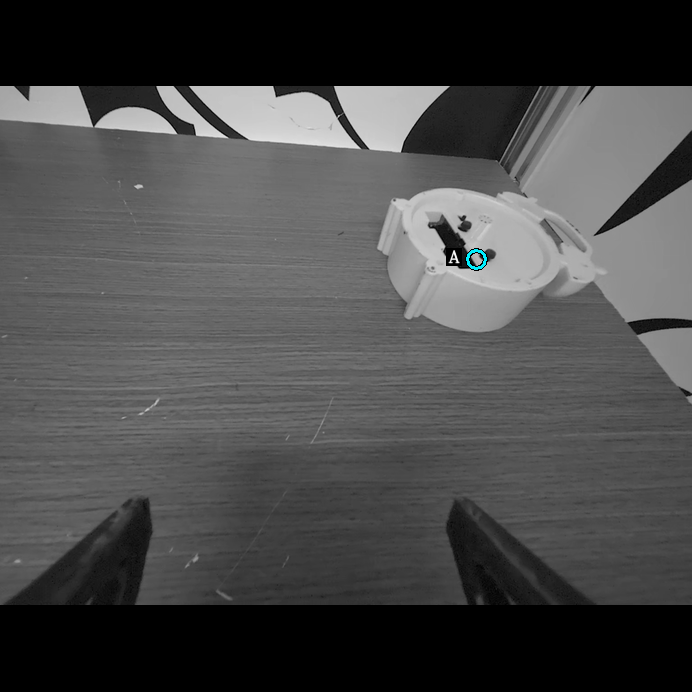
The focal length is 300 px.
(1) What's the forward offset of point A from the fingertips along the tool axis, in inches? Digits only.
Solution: 5.0
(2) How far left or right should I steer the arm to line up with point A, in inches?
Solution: right 3.8
